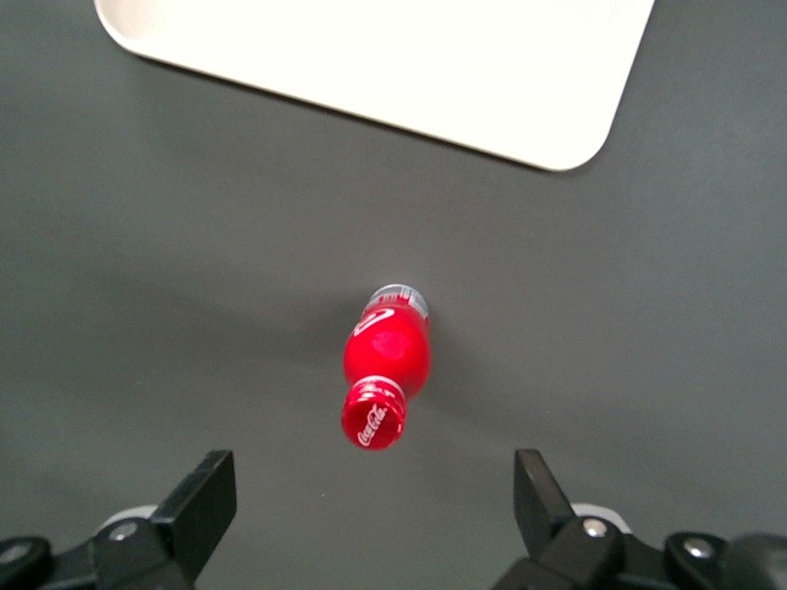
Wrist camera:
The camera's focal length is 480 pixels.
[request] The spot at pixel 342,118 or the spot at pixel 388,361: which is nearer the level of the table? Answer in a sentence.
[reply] Of the spot at pixel 342,118 and the spot at pixel 388,361, the spot at pixel 342,118 is lower.
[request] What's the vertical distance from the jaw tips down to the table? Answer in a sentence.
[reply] To bring its tips level with the table, the hand must descend 23.2 centimeters.
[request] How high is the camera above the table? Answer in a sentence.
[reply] The camera is 37.4 centimeters above the table.
